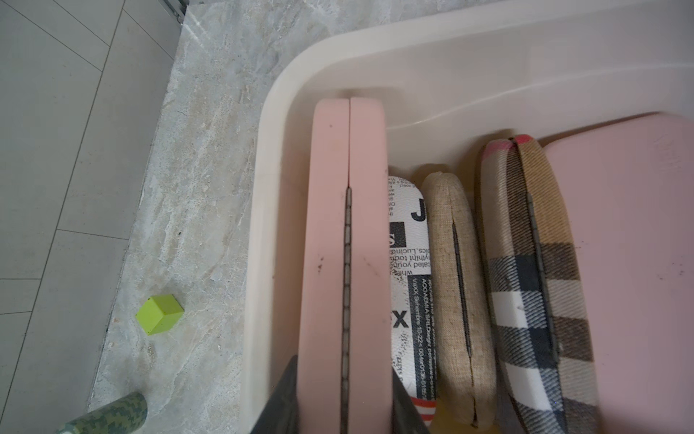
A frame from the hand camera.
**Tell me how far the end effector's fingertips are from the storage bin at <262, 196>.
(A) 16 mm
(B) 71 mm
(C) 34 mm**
(B)

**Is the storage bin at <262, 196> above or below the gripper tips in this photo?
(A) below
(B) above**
(B)

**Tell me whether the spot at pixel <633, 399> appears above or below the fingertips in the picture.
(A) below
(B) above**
(A)

